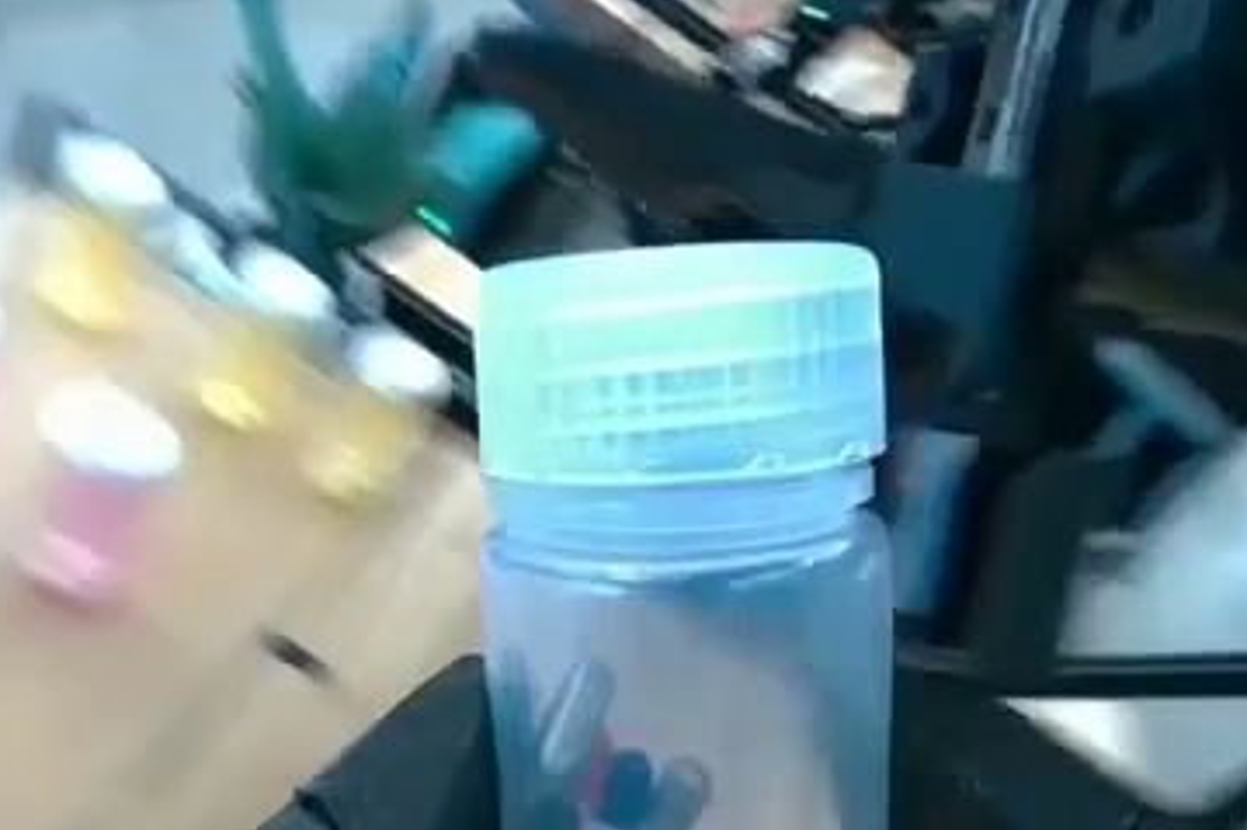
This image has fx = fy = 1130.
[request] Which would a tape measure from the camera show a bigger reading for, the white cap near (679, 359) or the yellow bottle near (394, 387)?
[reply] The yellow bottle
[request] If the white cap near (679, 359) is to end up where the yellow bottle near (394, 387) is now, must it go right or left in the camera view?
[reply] Left
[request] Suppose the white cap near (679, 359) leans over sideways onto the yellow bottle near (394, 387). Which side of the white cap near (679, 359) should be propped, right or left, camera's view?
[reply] Left
